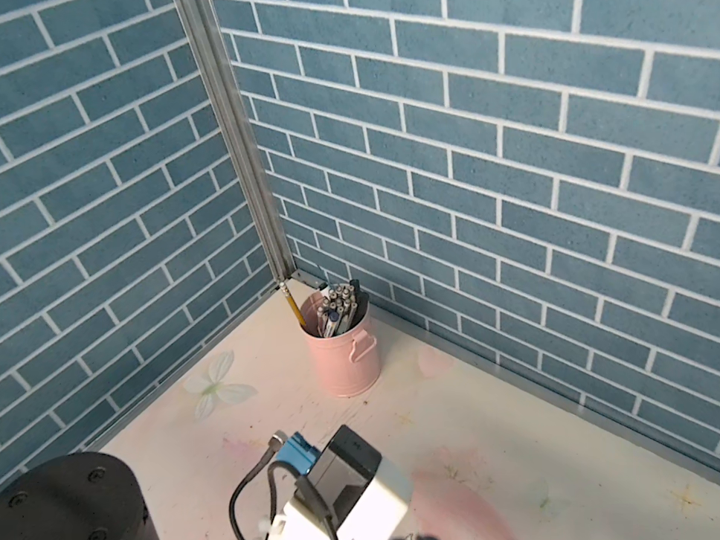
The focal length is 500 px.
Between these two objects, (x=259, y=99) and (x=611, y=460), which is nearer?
(x=611, y=460)

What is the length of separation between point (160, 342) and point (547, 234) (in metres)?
0.604

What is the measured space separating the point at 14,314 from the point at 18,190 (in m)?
0.143

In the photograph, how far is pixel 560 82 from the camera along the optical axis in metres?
0.425

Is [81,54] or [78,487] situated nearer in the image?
[78,487]

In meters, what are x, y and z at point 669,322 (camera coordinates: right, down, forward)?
(0.315, 0.050, 0.482)

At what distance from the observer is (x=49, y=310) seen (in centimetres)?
67.0

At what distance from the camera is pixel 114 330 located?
0.749 m

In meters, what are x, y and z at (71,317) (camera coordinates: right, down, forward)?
(-0.376, 0.059, 0.696)

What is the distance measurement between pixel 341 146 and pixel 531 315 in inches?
12.54

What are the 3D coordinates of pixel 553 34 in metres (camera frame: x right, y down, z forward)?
(0.163, -0.183, 0.407)

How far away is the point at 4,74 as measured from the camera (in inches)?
22.11

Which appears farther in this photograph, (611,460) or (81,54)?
(81,54)

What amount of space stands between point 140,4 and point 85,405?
0.509m

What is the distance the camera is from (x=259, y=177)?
0.831 metres

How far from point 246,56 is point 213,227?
257 mm

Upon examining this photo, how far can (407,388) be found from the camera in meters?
0.694

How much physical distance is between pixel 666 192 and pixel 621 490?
12.82 inches

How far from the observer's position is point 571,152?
1.490 feet

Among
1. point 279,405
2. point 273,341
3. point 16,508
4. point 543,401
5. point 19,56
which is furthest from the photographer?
point 273,341

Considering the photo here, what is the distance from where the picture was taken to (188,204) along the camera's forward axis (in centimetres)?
77.8

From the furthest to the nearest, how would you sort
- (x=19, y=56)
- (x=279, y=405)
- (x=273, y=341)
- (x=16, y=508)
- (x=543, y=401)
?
(x=273, y=341) → (x=279, y=405) → (x=543, y=401) → (x=19, y=56) → (x=16, y=508)

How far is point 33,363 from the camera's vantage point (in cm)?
67.4
